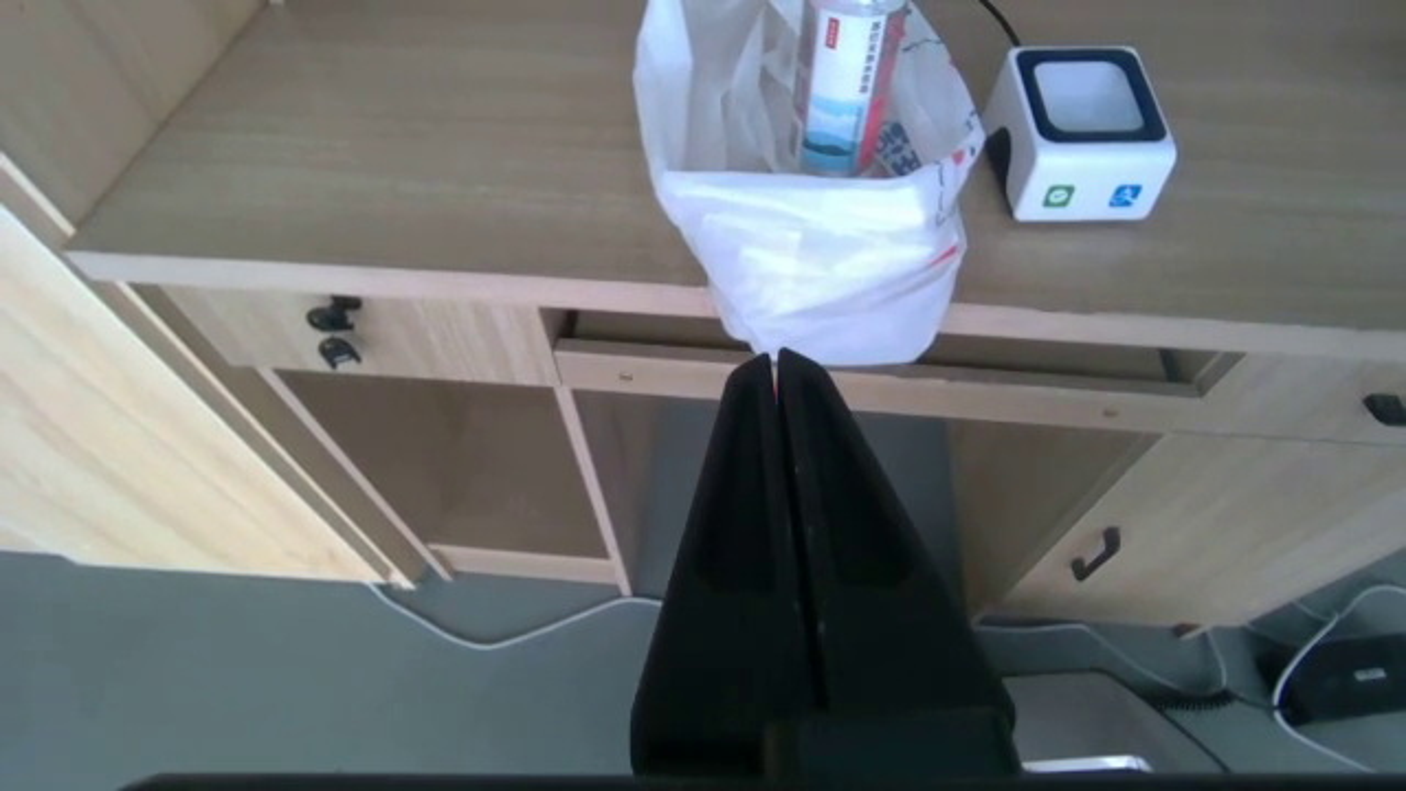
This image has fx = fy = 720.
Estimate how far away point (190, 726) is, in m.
0.920
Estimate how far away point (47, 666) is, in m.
0.964
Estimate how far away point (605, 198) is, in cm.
48.3
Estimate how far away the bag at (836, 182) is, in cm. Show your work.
Actual size ≈ 16.1 cm
Endpoints: (653, 182), (961, 182)
Size in the image = 961 − 653 = 308 px
Distance from the camera = focal length × actual size / size in the image = 720 × 16.1 / 308 = 37.6 cm
